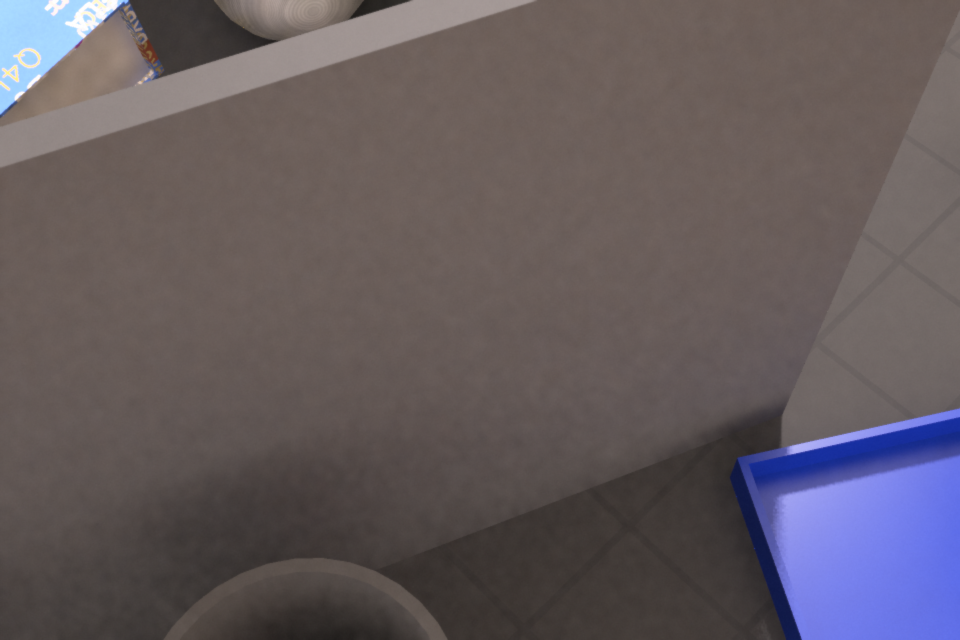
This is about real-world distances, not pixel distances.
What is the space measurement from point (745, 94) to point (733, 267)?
0.220ft

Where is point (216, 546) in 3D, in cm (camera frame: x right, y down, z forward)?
(-6.8, 5.8, 30.7)

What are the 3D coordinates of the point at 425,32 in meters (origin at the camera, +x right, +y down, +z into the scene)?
(-0.008, -0.044, 0.181)

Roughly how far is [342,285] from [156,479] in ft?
0.237

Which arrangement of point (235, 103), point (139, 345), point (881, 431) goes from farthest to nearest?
point (881, 431), point (139, 345), point (235, 103)

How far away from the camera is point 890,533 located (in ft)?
1.192

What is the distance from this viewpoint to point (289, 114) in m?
0.184

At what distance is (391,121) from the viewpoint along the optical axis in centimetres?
19.4

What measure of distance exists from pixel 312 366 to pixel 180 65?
257 millimetres

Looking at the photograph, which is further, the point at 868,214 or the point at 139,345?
the point at 868,214

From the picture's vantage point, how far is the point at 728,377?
13.48 inches

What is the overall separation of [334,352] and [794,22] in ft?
0.364

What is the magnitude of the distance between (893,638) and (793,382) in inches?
3.14

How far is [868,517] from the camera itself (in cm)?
36.6

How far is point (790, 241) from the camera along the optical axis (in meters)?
0.285

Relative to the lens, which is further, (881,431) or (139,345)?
(881,431)

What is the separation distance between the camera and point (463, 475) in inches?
12.97

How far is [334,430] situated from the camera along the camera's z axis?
0.911ft

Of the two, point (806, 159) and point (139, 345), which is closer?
point (139, 345)

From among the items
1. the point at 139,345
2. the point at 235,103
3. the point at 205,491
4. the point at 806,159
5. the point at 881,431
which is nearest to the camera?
the point at 235,103

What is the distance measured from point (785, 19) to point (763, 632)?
0.675ft

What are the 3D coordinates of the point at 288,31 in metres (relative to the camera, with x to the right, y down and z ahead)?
(-0.071, -0.107, 0.441)

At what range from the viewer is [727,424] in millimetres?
375
